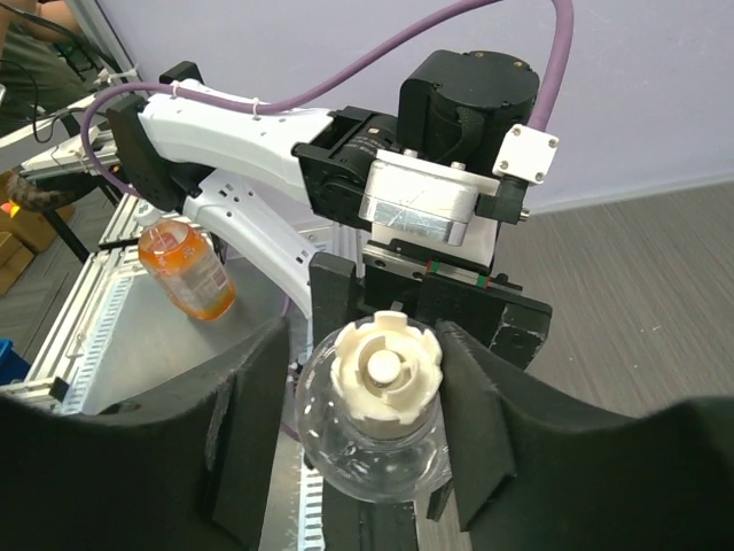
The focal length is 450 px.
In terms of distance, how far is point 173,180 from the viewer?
1.417ft

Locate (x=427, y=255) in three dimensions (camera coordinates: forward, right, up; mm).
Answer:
(220, 29, 10)

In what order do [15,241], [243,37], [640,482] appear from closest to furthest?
[640,482]
[243,37]
[15,241]

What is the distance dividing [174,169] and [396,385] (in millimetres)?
385

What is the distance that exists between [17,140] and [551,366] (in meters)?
0.71

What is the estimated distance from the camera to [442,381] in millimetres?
133

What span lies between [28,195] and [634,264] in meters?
1.61

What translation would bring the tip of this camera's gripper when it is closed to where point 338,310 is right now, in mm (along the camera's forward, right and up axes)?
(78, -12, 0)

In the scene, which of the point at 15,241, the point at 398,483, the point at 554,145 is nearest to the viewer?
the point at 398,483

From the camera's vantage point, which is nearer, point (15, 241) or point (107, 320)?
point (107, 320)

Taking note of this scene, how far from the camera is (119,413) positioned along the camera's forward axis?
70 mm

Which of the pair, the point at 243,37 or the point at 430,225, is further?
the point at 243,37

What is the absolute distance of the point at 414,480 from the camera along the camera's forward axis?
0.452ft

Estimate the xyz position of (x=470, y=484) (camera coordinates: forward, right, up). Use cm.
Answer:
(9.8, 2.2, -4.6)

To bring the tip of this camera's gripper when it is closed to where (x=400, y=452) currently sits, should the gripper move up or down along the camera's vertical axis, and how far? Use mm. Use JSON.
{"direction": "down", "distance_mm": 35}

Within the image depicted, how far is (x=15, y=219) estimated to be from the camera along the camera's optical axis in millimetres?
2179

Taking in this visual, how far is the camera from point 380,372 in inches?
4.61

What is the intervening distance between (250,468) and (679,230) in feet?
2.47

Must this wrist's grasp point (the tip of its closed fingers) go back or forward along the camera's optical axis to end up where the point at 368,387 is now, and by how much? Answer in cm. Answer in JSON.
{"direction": "back", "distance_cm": 3.0}

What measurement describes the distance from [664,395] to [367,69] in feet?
1.83

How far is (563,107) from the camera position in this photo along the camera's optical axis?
0.68 m

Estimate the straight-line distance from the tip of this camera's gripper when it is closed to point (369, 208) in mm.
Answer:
52

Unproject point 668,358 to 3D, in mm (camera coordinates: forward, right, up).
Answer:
(538, 362, -101)

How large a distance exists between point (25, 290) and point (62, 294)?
0.776 feet

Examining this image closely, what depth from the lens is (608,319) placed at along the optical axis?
588 millimetres

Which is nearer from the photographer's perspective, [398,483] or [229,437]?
[229,437]

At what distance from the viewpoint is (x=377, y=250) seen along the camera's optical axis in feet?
0.75
